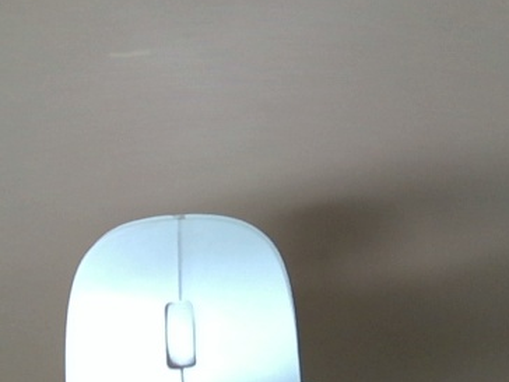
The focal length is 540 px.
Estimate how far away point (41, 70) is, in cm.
27.5
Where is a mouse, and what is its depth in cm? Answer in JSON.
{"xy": [185, 372], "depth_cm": 12.6}
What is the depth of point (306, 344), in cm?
28.2
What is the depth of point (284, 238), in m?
0.275
